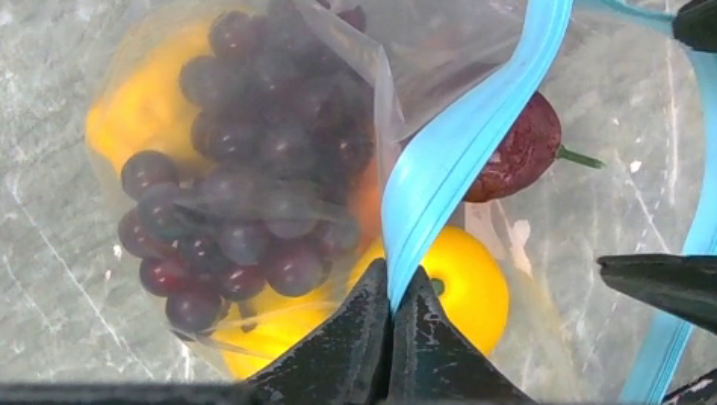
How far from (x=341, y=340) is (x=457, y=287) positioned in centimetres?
14.9

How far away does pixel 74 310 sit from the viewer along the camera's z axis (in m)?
0.35

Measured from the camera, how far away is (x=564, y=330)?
1.200ft

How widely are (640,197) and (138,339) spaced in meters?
0.29

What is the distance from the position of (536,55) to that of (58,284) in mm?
290

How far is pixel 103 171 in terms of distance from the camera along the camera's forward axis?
0.34 metres

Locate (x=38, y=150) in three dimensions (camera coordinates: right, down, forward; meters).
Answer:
(-0.158, -0.026, 0.343)

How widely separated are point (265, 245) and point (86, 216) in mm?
118

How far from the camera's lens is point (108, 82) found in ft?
1.12

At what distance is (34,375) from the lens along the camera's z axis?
346mm

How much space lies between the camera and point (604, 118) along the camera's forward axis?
36.3 centimetres

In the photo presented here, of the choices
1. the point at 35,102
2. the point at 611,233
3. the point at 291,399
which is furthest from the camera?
the point at 611,233

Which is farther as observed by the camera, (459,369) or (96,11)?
(96,11)

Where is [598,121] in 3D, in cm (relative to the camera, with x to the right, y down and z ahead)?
(13.8, -4.7, 36.3)

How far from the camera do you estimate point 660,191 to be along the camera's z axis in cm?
36.7

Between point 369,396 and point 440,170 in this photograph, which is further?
point 440,170

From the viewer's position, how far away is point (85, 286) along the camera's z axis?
1.136 feet

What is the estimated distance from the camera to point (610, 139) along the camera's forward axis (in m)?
0.36

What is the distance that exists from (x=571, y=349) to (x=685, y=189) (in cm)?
11.7

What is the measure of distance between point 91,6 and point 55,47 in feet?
0.09

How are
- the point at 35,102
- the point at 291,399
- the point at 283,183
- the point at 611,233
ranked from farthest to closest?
1. the point at 611,233
2. the point at 35,102
3. the point at 283,183
4. the point at 291,399

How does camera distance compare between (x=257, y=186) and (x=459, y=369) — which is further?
(x=257, y=186)

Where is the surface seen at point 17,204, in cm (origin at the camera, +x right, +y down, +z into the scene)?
(-16.8, 0.1, 34.3)
